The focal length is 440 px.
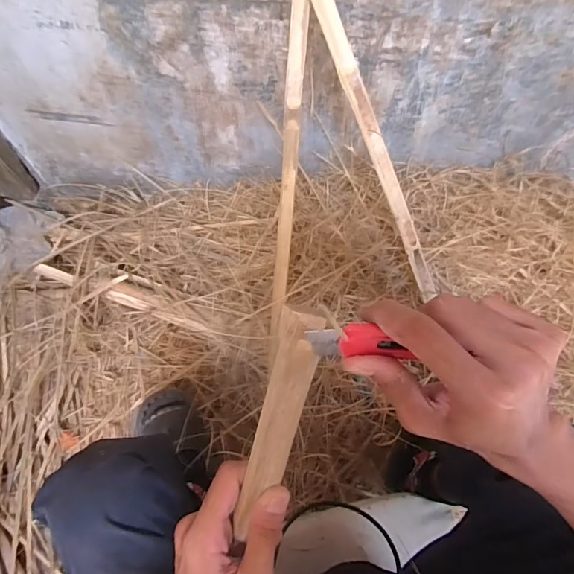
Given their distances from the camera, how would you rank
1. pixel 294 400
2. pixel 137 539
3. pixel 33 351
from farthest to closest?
pixel 33 351 → pixel 137 539 → pixel 294 400

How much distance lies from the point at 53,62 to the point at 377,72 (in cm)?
60.5

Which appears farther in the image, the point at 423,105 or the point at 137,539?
the point at 423,105

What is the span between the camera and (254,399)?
2.881ft

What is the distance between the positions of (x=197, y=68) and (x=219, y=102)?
3.03 inches

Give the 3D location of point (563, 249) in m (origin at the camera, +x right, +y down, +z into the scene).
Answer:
(0.506, -0.067, 0.805)

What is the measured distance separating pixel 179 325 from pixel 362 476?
20.46 inches

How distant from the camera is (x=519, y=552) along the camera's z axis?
17.34 inches

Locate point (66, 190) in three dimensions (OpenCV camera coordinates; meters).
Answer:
(-0.622, -0.269, 1.256)

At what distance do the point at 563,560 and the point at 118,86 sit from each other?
102.2 cm

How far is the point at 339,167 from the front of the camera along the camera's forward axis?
36.49 inches

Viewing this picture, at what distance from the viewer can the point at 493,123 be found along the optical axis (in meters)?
0.837

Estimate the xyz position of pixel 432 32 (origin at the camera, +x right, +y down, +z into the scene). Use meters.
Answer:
(0.228, -0.394, 0.709)

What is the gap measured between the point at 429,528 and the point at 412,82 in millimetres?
766

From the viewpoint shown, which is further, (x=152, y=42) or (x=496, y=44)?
(x=152, y=42)

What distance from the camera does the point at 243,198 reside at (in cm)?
106.8

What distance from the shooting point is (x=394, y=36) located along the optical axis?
0.725 m

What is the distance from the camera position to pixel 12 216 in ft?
3.766

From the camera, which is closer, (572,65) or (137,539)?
(137,539)

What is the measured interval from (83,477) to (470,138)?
0.862 meters

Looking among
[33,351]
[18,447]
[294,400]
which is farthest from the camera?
[33,351]

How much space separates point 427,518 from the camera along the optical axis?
0.705 metres

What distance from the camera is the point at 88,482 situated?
16.39 inches
